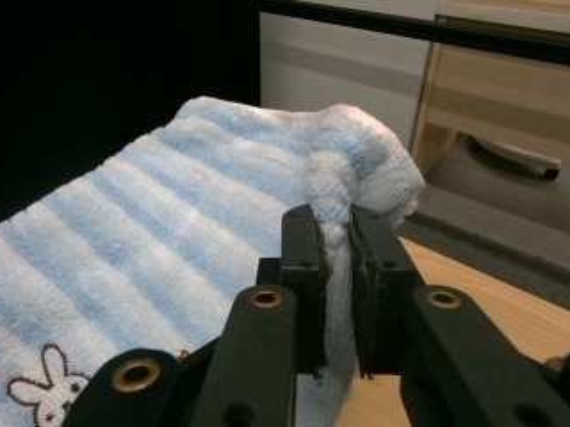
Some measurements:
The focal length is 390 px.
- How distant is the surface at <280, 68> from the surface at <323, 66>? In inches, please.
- 8.0 inches
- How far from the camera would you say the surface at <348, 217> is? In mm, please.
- 106 millimeters
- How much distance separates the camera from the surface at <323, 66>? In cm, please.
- 144.4 centimeters
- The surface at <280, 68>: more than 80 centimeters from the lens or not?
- Yep
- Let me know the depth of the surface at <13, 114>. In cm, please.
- 118.4 centimeters
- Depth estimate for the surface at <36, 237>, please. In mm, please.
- 139 millimeters
